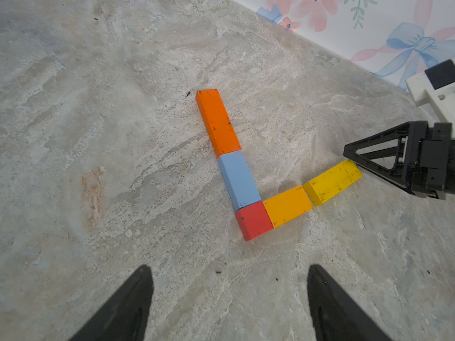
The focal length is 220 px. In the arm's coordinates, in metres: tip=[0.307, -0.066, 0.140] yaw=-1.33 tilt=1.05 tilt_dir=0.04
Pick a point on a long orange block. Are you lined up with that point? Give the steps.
Long orange block: pixel (224, 139)
Going straight down, the gripper lands at: (185, 282)
Offset right in the picture ≈ 0.029 m
Offset up in the picture ≈ 0.139 m
Picture right, in the arm's axes = (cos(yaw), sin(yaw)) = (cos(-1.33), sin(-1.33)) = (0.238, -0.971)
Picture up, in the arm's axes = (-sin(yaw), cos(yaw)) = (0.971, 0.238)
Move = offset right × picture right + offset up × picture up = 0.029 × (0.238, -0.971) + 0.139 × (0.971, 0.238) = (0.142, 0.005) m
Target = tip + move = (0.307, -0.066) + (0.142, 0.005) = (0.449, -0.061) m
Distance to move = √(0.142² + 0.005²) = 0.142 m
Lined up (within 0.02 m)? 0.142 ≥ 0.02, so no
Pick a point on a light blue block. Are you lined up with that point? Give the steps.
Light blue block: pixel (234, 169)
Going straight down, the gripper lands at: (185, 282)
Offset right in the picture ≈ 0.042 m
Offset up in the picture ≈ 0.104 m
Picture right, in the arm's axes = (cos(yaw), sin(yaw)) = (cos(-1.33), sin(-1.33)) = (0.238, -0.971)
Picture up, in the arm's axes = (-sin(yaw), cos(yaw)) = (0.971, 0.238)
Move = offset right × picture right + offset up × picture up = 0.042 × (0.238, -0.971) + 0.104 × (0.971, 0.238) = (0.111, -0.016) m
Target = tip + move = (0.307, -0.066) + (0.111, -0.016) = (0.418, -0.082) m
Distance to move = √(0.111² + (-0.016)²) = 0.112 m
Lined up (within 0.02 m)? 0.112 ≥ 0.02, so no
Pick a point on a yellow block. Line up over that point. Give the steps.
Yellow block: pixel (342, 175)
Going straight down, the gripper lands at: (185, 282)
Offset right in the picture ≈ 0.197 m
Offset up in the picture ≈ 0.119 m
Picture right, in the arm's axes = (cos(yaw), sin(yaw)) = (cos(-1.33), sin(-1.33)) = (0.238, -0.971)
Picture up, in the arm's axes = (-sin(yaw), cos(yaw)) = (0.971, 0.238)
Move = offset right × picture right + offset up × picture up = 0.197 × (0.238, -0.971) + 0.119 × (0.971, 0.238) = (0.162, -0.163) m
Target = tip + move = (0.307, -0.066) + (0.162, -0.163) = (0.469, -0.229) m
Distance to move = √(0.162² + (-0.163)²) = 0.230 m
Lined up to begin with (within 0.02 m)? 0.230 ≥ 0.02, so no
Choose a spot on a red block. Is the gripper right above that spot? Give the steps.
Red block: pixel (252, 216)
Going straight down, the gripper lands at: (185, 282)
Offset right in the picture ≈ 0.061 m
Offset up in the picture ≈ 0.057 m
Picture right, in the arm's axes = (cos(yaw), sin(yaw)) = (cos(-1.33), sin(-1.33)) = (0.238, -0.971)
Picture up, in the arm's axes = (-sin(yaw), cos(yaw)) = (0.971, 0.238)
Move = offset right × picture right + offset up × picture up = 0.061 × (0.238, -0.971) + 0.057 × (0.971, 0.238) = (0.070, -0.046) m
Target = tip + move = (0.307, -0.066) + (0.070, -0.046) = (0.377, -0.112) m
Distance to move = √(0.070² + (-0.046)²) = 0.084 m
Lined up (within 0.02 m)? 0.084 ≥ 0.02, so no
